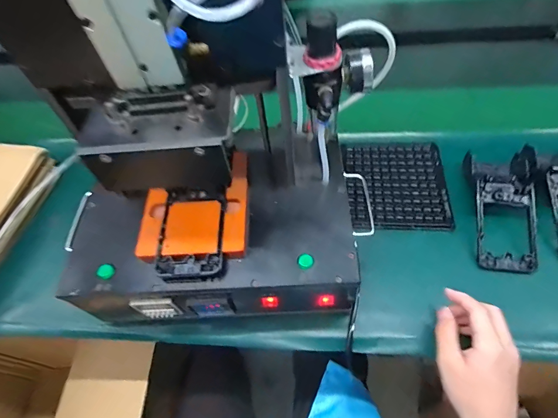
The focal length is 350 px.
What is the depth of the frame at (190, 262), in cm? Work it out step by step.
Edges: (192, 190), (192, 280)
Real size: about 10.1 cm
Apparent size = 280 - 190 = 90 px
Depth = focal length * real size / apparent size = 350 * 10.1 / 90 = 39.3 cm
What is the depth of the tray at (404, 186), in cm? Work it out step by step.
Edges: (345, 185), (446, 185)
Real size: about 15.7 cm
Apparent size = 446 - 345 = 101 px
Depth = focal length * real size / apparent size = 350 * 15.7 / 101 = 54.4 cm
